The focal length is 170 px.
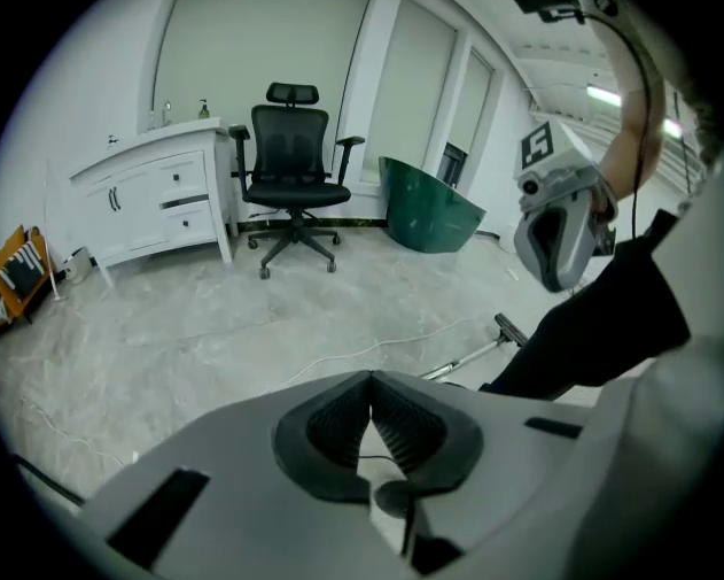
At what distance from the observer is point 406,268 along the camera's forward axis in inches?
48.28

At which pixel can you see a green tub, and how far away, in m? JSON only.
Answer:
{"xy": [431, 219], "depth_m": 1.200}

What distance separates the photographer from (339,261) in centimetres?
114.2

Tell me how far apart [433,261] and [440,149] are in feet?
4.155

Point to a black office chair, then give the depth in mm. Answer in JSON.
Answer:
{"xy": [297, 155], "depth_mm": 936}

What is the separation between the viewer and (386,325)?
0.784m

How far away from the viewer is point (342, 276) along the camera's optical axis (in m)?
1.020

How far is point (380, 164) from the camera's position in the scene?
3.723 ft

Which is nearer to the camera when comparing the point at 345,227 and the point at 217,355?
the point at 217,355

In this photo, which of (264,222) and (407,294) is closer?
(407,294)

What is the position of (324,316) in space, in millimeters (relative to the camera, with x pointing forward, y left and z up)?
(763, 169, -118)

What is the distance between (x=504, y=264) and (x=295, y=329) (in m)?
2.417

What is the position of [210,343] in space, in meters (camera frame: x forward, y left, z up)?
(0.540, 0.592, -0.211)

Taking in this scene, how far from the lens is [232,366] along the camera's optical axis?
1.649 feet

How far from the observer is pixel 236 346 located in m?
0.566

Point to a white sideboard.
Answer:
[155, 190]

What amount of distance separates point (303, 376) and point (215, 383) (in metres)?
0.312

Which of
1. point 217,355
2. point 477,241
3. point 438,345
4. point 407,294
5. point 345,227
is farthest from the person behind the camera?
point 477,241

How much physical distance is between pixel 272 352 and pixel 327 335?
22.2 centimetres

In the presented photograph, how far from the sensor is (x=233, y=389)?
448mm
